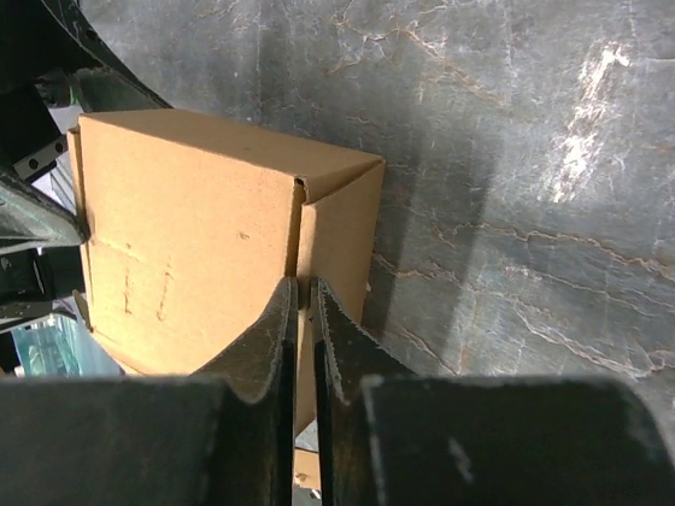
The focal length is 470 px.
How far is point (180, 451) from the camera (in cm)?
3.1
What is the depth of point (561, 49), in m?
0.126
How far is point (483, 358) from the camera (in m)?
0.166
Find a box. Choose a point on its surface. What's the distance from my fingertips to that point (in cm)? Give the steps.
Where the fingertips would meet: pixel (304, 287), depth ≈ 14.9 cm
Box: pixel (205, 207), depth ≈ 16.1 cm
Ahead = object depth - fingertip depth = 16.1 - 14.9 = 1.2 cm
Right of the fingertips ≈ -3.4 cm
Down from the fingertips ≈ -2.6 cm
Straight-line distance = √(ahead² + right² + down²) = √(1.2² + (-3.4)² + (-2.6)²) = 4.4 cm
